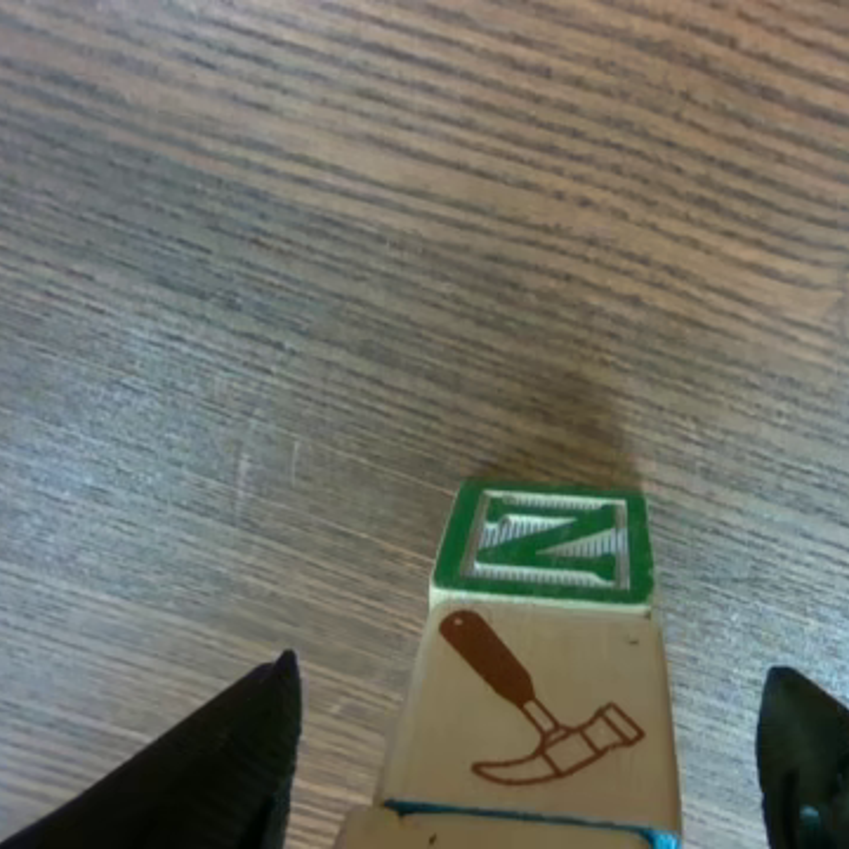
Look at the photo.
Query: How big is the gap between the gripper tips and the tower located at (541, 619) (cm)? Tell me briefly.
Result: The distance from the fingertips to the tower located at (541, 619) is 1.2 centimeters.
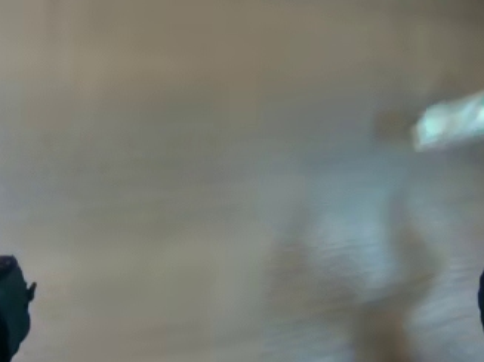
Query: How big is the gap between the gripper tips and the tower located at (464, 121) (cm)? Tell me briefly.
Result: The distance from the fingertips to the tower located at (464, 121) is 42.6 centimeters.
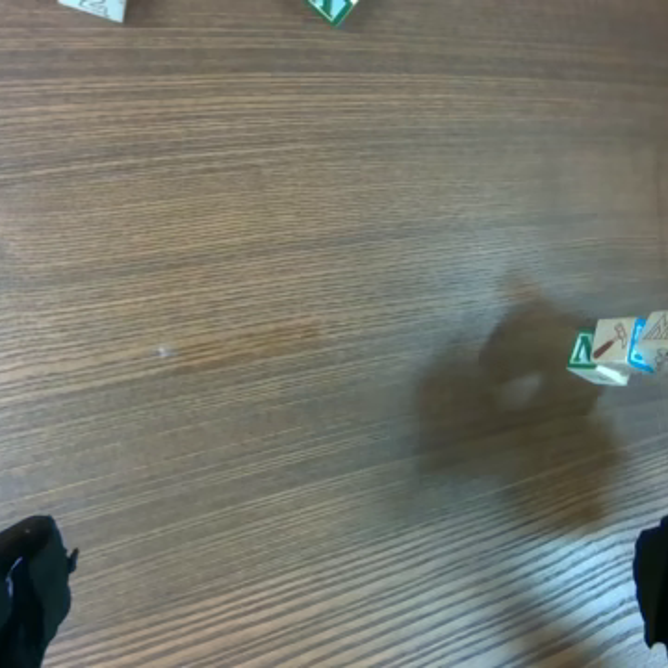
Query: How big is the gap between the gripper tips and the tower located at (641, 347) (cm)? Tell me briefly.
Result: The distance from the fingertips to the tower located at (641, 347) is 31.6 centimeters.
